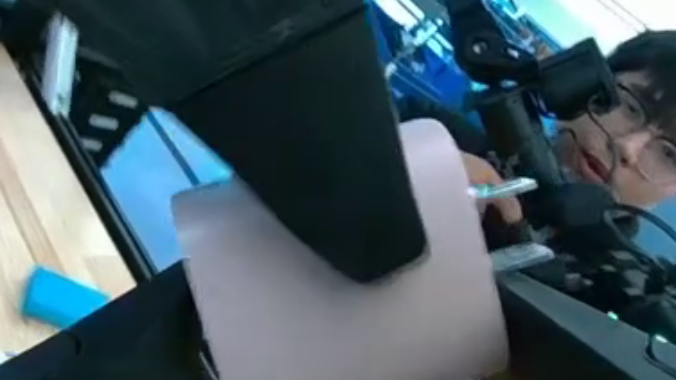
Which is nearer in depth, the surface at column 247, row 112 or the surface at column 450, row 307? The surface at column 247, row 112, I think.
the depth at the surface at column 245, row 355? About 8.5 cm from the camera.
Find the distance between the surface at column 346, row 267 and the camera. Close to 8.4 cm.
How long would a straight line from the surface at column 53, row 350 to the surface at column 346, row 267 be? The distance is about 4.0 cm.
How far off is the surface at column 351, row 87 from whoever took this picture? It's 7.0 cm away.
